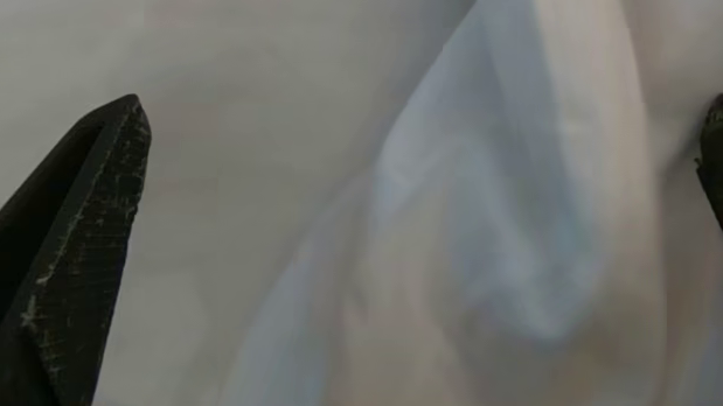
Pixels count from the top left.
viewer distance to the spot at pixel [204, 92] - 13.8 centimetres
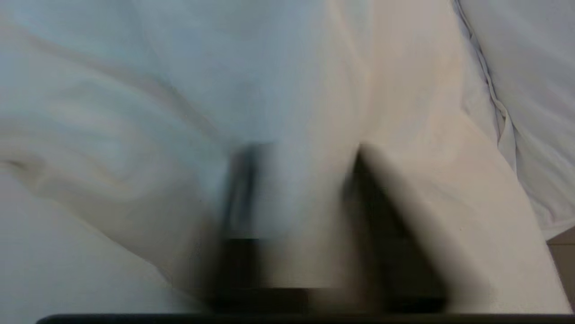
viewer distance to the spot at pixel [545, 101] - 34.1 centimetres
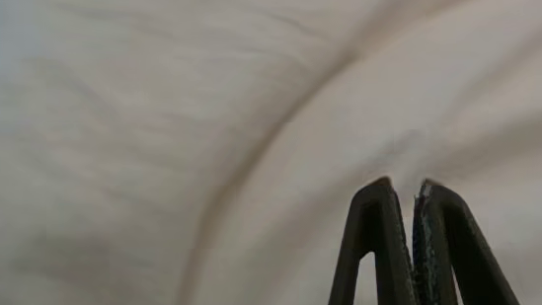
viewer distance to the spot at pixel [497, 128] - 23.7 centimetres
